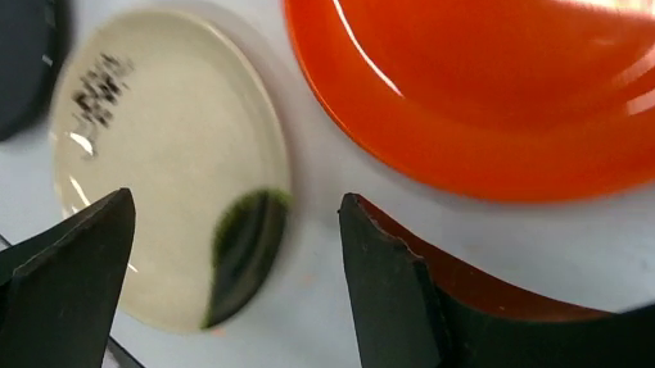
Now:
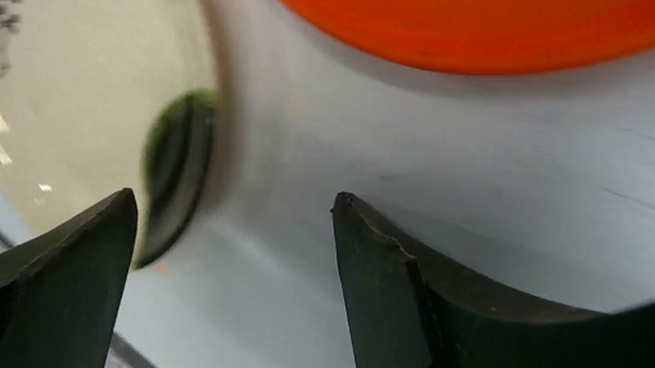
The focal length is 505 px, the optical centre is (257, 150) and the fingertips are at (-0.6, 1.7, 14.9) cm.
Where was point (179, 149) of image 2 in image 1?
[250, 235]
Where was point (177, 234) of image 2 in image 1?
[241, 305]
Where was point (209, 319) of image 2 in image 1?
out of view
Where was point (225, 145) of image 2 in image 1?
[292, 237]
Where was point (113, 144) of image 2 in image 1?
[187, 224]
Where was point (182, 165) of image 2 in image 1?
[252, 250]
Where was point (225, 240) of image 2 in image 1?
[283, 314]
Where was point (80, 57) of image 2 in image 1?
[165, 151]
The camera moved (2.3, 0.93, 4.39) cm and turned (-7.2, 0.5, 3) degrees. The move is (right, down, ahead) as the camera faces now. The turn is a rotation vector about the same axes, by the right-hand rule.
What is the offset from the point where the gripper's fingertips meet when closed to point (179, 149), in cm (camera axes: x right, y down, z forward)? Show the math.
In image 1: (250, 235)
Lens distortion: small
Corrected for the turn = (250, 235) rotated by (7.2, -0.5, -3) degrees = (248, 171)
Disparity in x = 248 - 179 = 69 px
Pixels from centre = 248 - 257 = -9 px
Depth = (focal length * move right - pixels from centre * move ahead) / disparity = (505 * 2.3 - (-9) * 4.39) / 69 = (1161.5 - (-39.51)) / 69 = 1201.01 / 69 = 17.4 cm
Right of the camera = (x - centre x) * depth / focal length = (179 - 257) * 17.4 / 505 = -2.7 cm
Down from the camera = (y - centre y) * depth / focal length = (149 - 150) * 17.4 / 505 = 0.0 cm
Offset = (right, down, depth) - fingertips = (-2.7, 0.0, 17.4) - (-0.6, 1.7, 14.9) = (-2.1, -1.7, 2.5) cm
Between the fingers? no
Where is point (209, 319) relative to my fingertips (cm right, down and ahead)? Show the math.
In image 1: out of view, so can't triangulate
Depth by eye ≈ 19.4 cm
Right of the camera = (x - centre x) * depth / focal length = (209 - 257) * 19.4 / 505 = -1.8 cm
Down from the camera = (y - centre y) * depth / focal length = (319 - 150) * 19.4 / 505 = 6.5 cm
Offset = (right, down, depth) - fingertips = (-1.8, 6.5, 19.4) - (-0.6, 1.7, 14.9) = (-1.2, 4.8, 4.5) cm
Between the fingers? no
